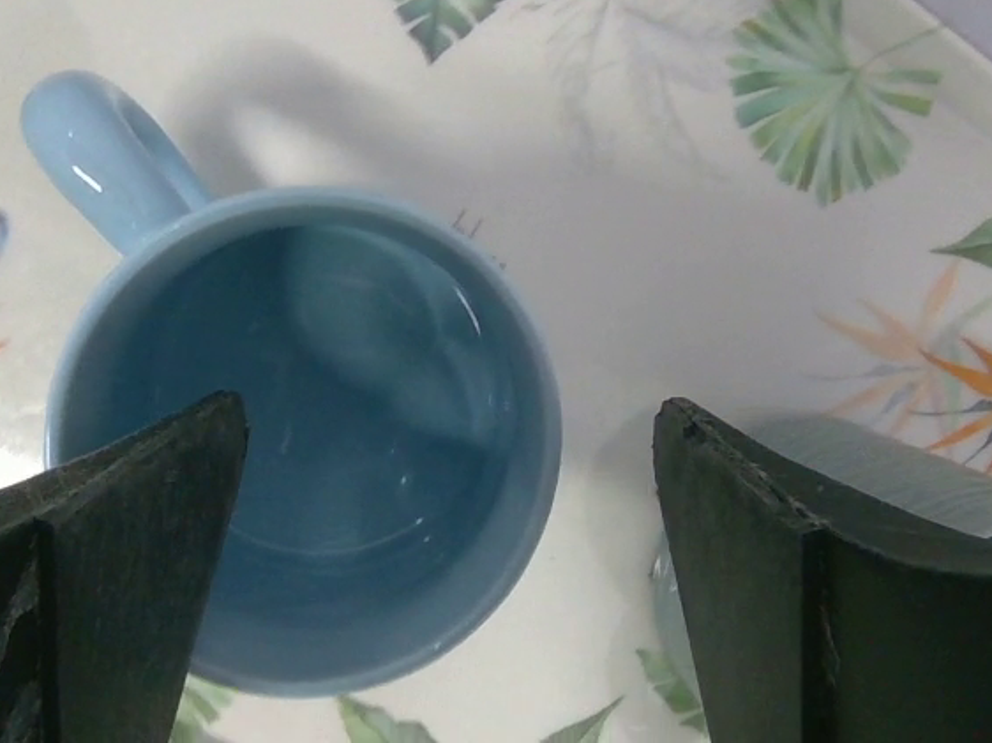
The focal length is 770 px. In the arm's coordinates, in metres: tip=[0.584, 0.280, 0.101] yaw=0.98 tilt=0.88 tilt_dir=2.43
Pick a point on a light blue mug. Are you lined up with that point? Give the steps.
Light blue mug: at (311, 300)
Going straight down, the gripper lands at: (427, 385)
Error right in the image ≈ -0.031 m
Error up in the image ≈ 0.023 m
Image right, in the arm's axes = (cos(yaw), sin(yaw)) = (cos(0.98), sin(0.98)) = (0.557, 0.830)
Image up, in the arm's axes = (-sin(yaw), cos(yaw)) = (-0.830, 0.557)
Move = error right · image right + error up · image up = -0.031 · (0.557, 0.830) + 0.023 · (-0.830, 0.557) = (-0.036, -0.013) m
New position = tip + move = (0.584, 0.280) + (-0.036, -0.013) = (0.548, 0.267) m
Distance to move = √((-0.036)² + (-0.013)²) = 0.038 m
Lined up (within 0.02 m)? 0.038 ≥ 0.02, so no
